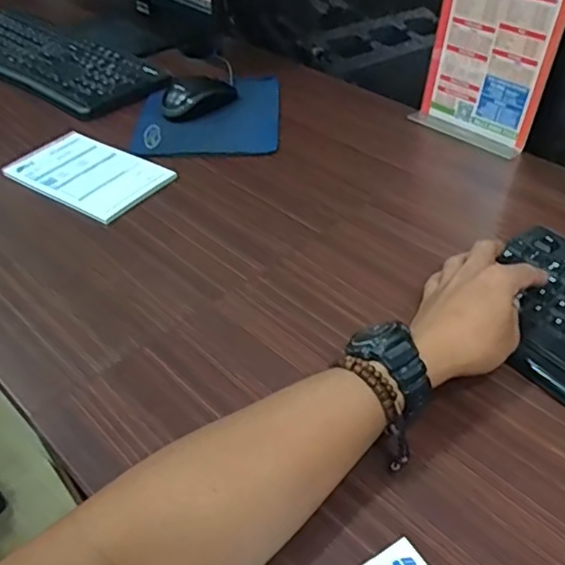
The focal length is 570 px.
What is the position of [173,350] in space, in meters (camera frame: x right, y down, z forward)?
(-0.087, 0.055, 0.464)

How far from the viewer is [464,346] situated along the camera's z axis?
1.229 feet

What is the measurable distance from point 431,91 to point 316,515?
58.0 cm

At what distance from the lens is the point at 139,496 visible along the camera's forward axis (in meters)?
0.299

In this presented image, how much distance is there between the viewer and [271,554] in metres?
0.324

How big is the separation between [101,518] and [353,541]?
0.502 feet

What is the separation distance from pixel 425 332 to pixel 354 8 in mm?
602

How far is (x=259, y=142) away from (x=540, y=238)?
0.424 metres

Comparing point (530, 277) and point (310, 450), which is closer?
point (310, 450)

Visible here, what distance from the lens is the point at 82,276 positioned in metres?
0.580

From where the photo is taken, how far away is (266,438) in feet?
1.052

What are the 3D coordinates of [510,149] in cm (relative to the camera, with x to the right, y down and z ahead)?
(27.5, -15.9, 69.3)

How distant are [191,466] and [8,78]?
73.8 centimetres

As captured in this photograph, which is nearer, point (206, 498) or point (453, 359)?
point (206, 498)

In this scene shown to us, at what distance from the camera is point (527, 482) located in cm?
37.5

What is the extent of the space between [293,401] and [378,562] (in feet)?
0.363

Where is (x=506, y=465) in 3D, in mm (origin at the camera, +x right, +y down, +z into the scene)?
(156, 128, 386)

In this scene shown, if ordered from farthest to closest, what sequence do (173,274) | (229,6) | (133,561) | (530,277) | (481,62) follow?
(229,6) → (481,62) → (173,274) → (530,277) → (133,561)

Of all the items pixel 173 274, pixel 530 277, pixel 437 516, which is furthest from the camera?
pixel 173 274

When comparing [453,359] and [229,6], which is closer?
[453,359]

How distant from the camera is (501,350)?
0.392 metres

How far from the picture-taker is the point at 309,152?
0.699 meters

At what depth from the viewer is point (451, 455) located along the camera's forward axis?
1.286ft
